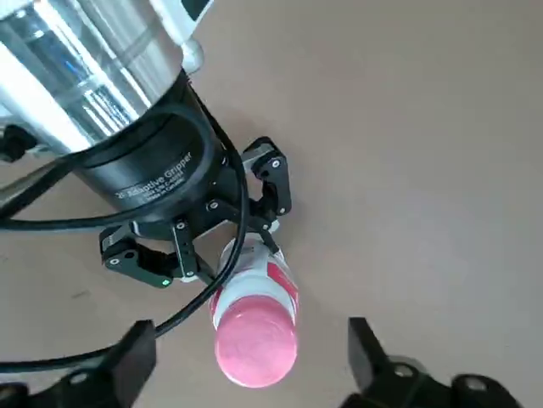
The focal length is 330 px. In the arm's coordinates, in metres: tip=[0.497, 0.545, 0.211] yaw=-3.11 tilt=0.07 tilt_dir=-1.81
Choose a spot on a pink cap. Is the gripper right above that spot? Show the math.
Pink cap: pixel (256, 344)
Going straight down, the gripper lands at: (254, 320)
Offset right in the picture ≈ 0.001 m
Offset up in the picture ≈ -0.011 m
Picture right, in the arm's axes = (cos(yaw), sin(yaw)) = (cos(-3.11), sin(-3.11)) = (-1.000, -0.032)
Picture up, in the arm's axes = (-sin(yaw), cos(yaw)) = (0.032, -1.000)
Move = offset right · picture right + offset up · picture up = 0.001 · (-1.000, -0.032) + (-0.011) · (0.032, -1.000) = (-0.001, 0.011) m
Goal = tip + move = (0.497, 0.545) + (-0.001, 0.011) = (0.496, 0.556) m
Length of the move = √((-0.001)² + 0.011²) = 0.011 m
Lined up (within 0.02 m)? 0.011 < 0.02, so yes
